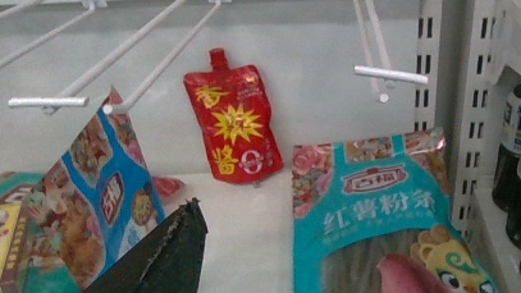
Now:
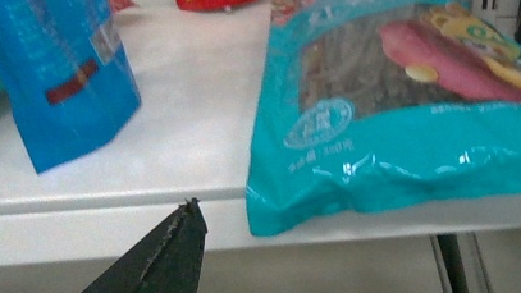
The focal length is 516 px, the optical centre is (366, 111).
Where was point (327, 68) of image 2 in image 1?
out of view
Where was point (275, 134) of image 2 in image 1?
out of view
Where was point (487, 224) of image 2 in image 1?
out of view
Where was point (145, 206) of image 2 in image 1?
out of view
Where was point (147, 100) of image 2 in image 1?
out of view
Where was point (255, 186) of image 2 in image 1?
out of view
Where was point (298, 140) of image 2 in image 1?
out of view
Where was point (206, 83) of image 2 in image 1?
[246, 287]
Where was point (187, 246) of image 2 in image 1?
on the gripper
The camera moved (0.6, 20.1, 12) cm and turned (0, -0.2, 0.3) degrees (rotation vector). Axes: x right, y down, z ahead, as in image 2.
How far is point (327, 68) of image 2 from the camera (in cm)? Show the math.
In image 1: out of view, so can't triangulate
Depth ≈ 35.6 cm
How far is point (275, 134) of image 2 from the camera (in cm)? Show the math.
In image 1: out of view, so can't triangulate
Depth ≈ 30.6 cm
